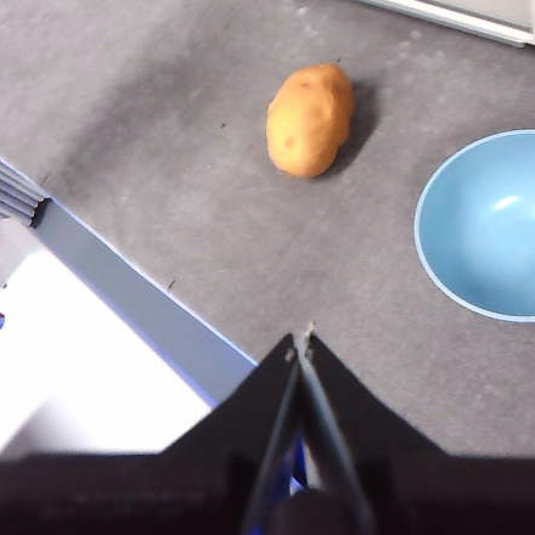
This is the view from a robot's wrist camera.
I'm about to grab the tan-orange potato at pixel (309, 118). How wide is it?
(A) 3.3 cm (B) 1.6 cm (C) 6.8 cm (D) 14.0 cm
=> (C) 6.8 cm
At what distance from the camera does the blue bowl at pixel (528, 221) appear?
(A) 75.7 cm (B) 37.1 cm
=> (B) 37.1 cm
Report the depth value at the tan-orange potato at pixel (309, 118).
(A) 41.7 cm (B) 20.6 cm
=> (A) 41.7 cm
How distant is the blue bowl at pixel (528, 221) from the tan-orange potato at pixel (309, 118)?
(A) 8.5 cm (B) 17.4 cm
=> (B) 17.4 cm
